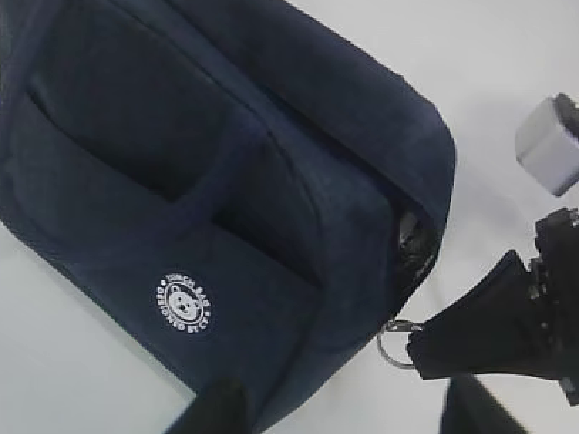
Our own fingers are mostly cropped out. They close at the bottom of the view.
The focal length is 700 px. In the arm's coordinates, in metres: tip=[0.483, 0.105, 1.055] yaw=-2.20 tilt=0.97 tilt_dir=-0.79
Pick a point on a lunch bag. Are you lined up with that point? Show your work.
Lunch bag: pixel (204, 164)
Spot straight below the gripper: below the image
Gap right in the image ≈ -0.030 m
Gap up in the image ≈ 0.152 m
Image right, in the arm's axes = (cos(yaw), sin(yaw)) = (cos(-2.20), sin(-2.20)) = (-0.589, -0.808)
Image up, in the arm's axes = (-sin(yaw), cos(yaw)) = (0.808, -0.589)
Move = gap right × image right + gap up × image up = -0.030 × (-0.589, -0.808) + 0.152 × (0.808, -0.589) = (0.140, -0.065) m
Goal = tip + move = (0.483, 0.105) + (0.140, -0.065) = (0.623, 0.040) m
Distance to move = √(0.140² + (-0.065)²) = 0.154 m
Lined up (within 0.02 m)? 0.154 ≥ 0.02, so no
